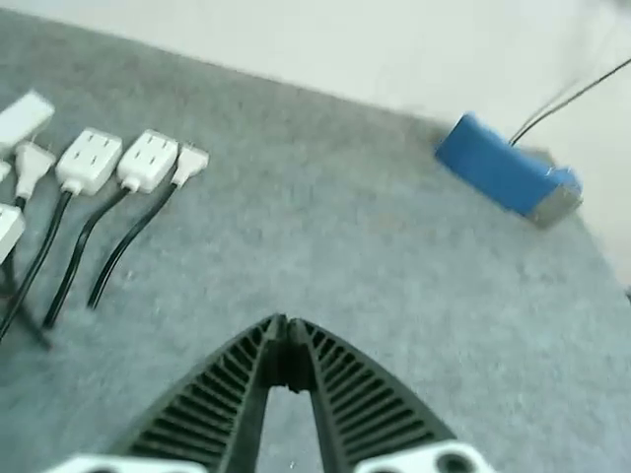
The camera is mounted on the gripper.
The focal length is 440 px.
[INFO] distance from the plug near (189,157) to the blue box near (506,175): 327 millimeters.
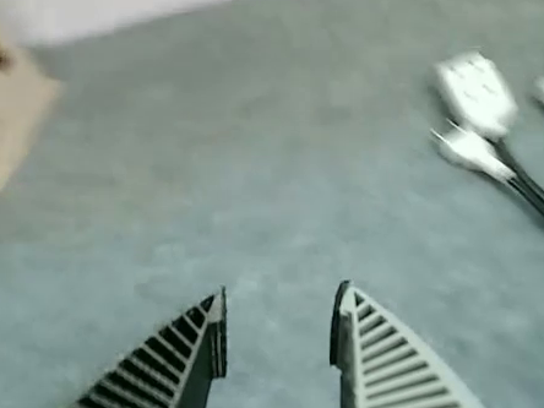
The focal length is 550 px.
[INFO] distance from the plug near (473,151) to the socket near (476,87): 44 millimeters.
